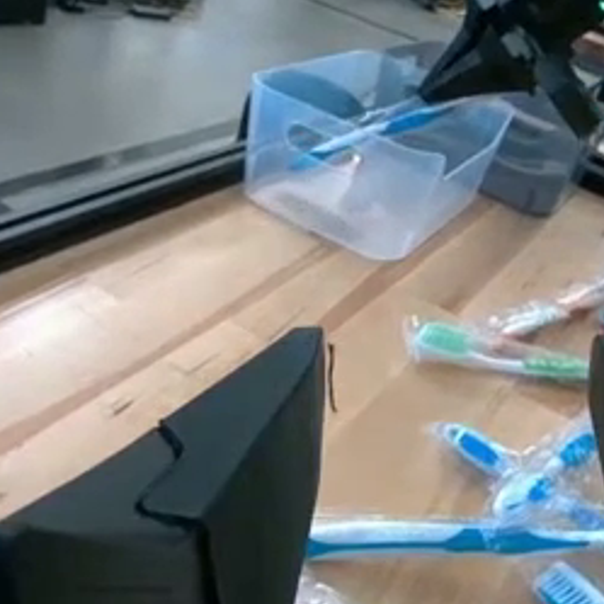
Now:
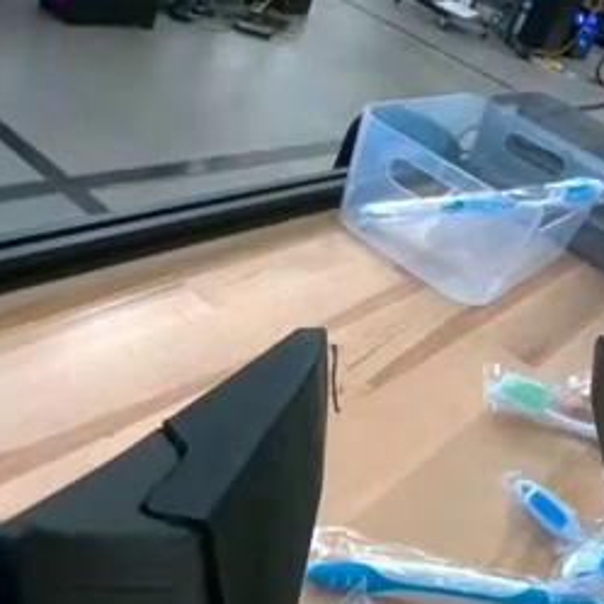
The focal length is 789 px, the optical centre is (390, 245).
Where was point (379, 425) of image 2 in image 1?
hidden
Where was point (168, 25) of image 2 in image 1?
[61, 18]
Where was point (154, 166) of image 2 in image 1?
[66, 165]
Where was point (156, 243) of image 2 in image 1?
[52, 243]
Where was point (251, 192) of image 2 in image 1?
[148, 178]
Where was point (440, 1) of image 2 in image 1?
out of view
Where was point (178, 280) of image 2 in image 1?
[79, 277]
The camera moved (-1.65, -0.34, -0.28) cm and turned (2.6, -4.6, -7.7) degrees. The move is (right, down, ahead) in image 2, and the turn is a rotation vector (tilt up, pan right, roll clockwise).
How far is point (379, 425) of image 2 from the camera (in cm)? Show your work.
Match in image 1: hidden, so can't triangulate
Estimated depth ≈ 37.3 cm
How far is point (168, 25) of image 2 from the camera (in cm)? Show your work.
Match in image 1: (61, 18)
Lens distortion: small
With the camera's turn undone = (61, 18) rotated by (-2.6, 4.6, 7.7) degrees = (166, 26)
Parallax in x = 166 - 168 = -2 px, too small to triangulate
Estimated depth ≈ 381.1 cm
